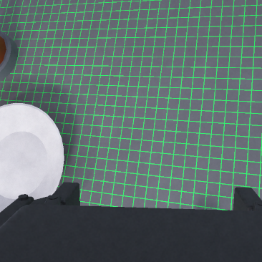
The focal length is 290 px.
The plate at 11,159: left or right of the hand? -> left
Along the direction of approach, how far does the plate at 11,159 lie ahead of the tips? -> 25.8 cm
